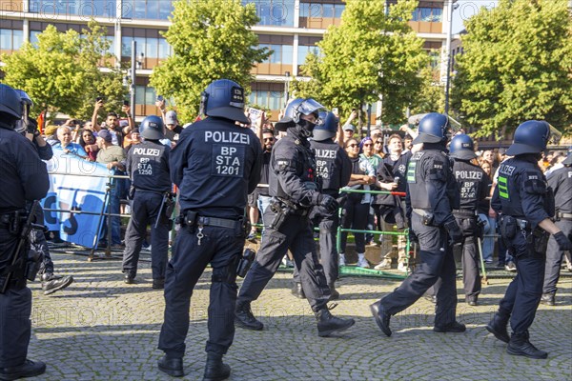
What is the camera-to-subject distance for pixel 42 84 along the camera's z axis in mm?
31125

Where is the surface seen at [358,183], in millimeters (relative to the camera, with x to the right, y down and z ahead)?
(1131, -111, 9445)

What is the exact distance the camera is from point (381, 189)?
9.59m

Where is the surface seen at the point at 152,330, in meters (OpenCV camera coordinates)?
(-1.29, 1.34, 5.85)

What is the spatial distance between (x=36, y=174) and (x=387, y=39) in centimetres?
2858

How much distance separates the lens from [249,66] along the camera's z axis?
32125mm

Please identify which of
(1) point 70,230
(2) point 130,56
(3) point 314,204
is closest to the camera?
(3) point 314,204

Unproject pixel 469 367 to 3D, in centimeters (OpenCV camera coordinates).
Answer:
(156, 150, 517)

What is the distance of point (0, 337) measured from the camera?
14.4ft

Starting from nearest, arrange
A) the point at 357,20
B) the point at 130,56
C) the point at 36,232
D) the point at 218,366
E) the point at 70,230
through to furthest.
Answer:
the point at 218,366, the point at 36,232, the point at 70,230, the point at 357,20, the point at 130,56

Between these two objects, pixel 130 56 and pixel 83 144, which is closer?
pixel 83 144

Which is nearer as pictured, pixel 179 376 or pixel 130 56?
pixel 179 376

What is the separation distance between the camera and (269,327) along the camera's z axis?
6.14 m

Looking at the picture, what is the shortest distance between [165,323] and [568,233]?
593 centimetres

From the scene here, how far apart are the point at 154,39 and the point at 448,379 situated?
47592 mm

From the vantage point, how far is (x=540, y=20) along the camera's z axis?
29.8 meters

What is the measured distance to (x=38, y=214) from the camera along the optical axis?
6.93 m

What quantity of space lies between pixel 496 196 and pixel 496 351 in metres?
1.59

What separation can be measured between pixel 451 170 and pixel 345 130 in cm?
442

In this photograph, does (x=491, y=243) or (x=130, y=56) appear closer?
(x=491, y=243)

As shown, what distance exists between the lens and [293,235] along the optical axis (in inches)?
236

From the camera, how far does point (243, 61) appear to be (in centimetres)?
3186

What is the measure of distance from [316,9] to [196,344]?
1855 inches
